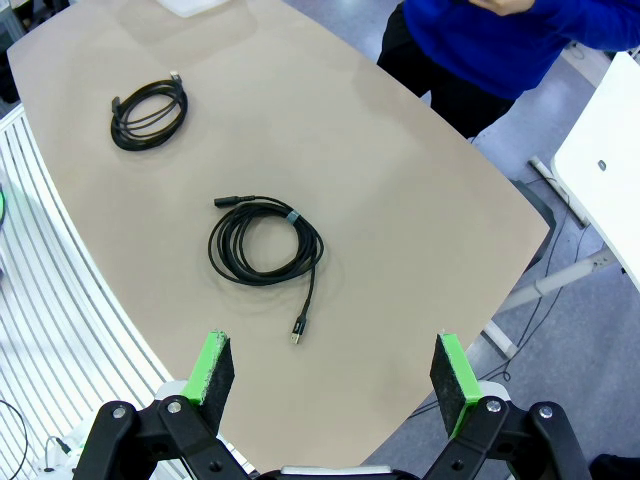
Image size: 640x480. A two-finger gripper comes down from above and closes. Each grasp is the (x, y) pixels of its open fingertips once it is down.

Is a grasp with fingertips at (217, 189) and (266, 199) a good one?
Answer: No

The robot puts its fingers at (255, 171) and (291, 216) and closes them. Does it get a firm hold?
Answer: No

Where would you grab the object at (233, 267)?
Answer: [[209, 219], [256, 238]]

